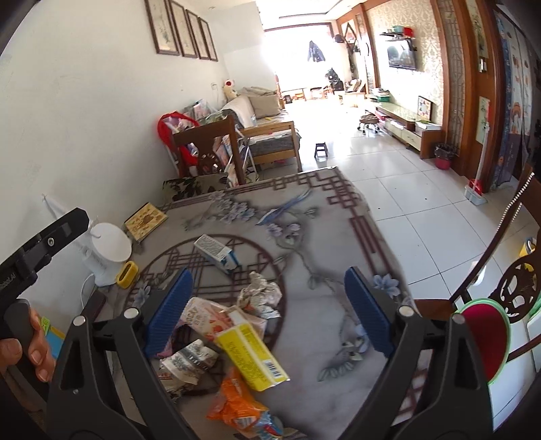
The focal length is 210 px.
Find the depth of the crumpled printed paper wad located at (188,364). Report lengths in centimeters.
I'd say 24.3 cm.
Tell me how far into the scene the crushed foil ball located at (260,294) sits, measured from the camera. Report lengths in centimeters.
Somewhere near 33.3 cm.
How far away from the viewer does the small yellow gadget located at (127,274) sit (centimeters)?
The small yellow gadget located at (127,274) sits about 48.0 cm away.
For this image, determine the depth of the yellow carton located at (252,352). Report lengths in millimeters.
Roughly 249 mm.
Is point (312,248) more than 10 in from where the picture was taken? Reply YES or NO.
YES
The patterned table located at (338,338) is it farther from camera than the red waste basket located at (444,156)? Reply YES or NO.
NO
